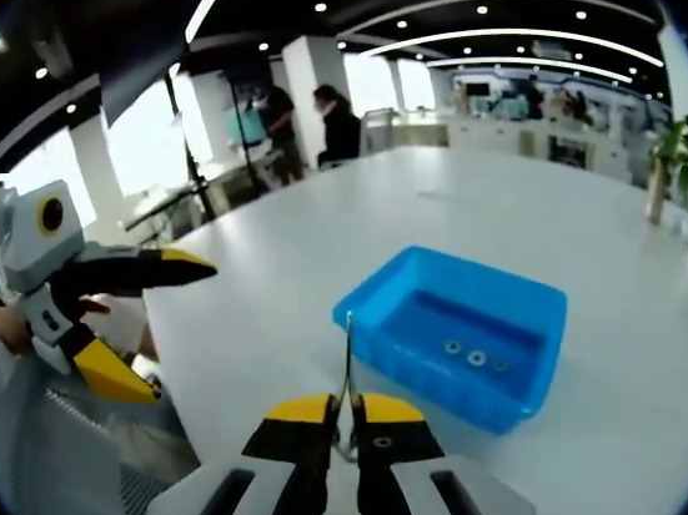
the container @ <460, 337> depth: 8.6 in.
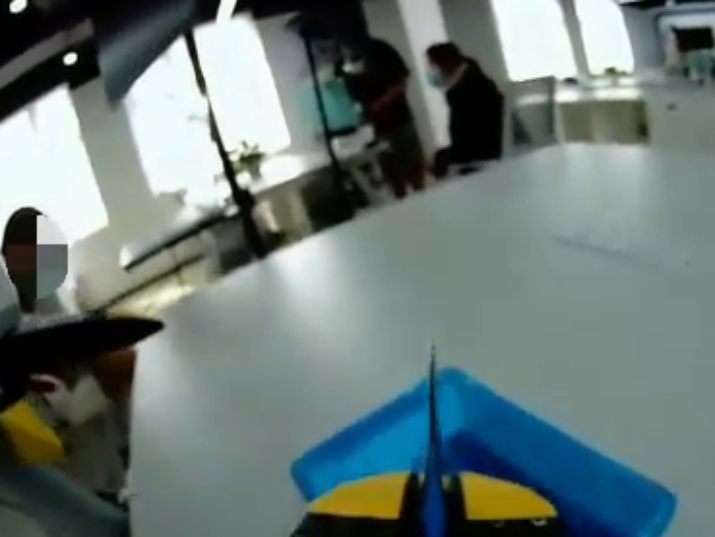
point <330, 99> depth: 73.7 in.
